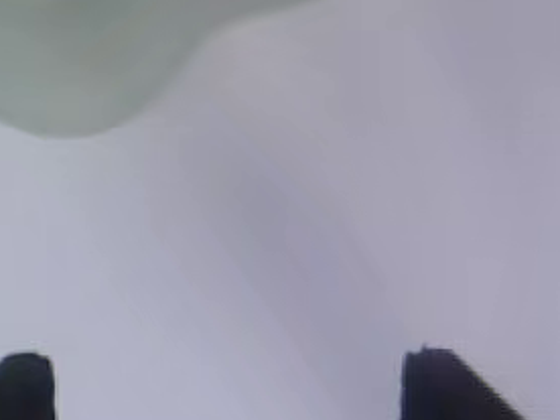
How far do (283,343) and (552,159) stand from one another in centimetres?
9.4

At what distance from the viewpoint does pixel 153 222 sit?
280 millimetres

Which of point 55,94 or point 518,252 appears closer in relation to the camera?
point 55,94

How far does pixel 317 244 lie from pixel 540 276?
2.58 inches

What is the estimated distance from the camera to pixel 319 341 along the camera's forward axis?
28.8cm

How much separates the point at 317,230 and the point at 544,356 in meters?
0.075

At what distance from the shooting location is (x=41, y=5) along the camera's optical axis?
0.271m

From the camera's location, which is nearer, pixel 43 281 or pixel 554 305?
pixel 43 281

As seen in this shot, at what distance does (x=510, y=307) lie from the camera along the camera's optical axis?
0.968ft

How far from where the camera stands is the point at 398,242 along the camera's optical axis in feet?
0.951

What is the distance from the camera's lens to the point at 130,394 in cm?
28.1

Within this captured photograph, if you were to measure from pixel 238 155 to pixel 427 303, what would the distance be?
0.226 feet

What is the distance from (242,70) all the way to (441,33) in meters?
0.058

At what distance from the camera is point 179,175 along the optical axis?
0.280 metres

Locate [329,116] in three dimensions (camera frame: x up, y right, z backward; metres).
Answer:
(0.027, 0.014, -0.286)

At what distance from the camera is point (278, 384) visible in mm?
287

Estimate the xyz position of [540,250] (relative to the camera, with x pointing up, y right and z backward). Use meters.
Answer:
(-0.011, 0.075, -0.296)

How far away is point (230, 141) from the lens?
282mm

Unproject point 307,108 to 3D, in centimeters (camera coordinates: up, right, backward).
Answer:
(2.9, 0.8, -28.5)
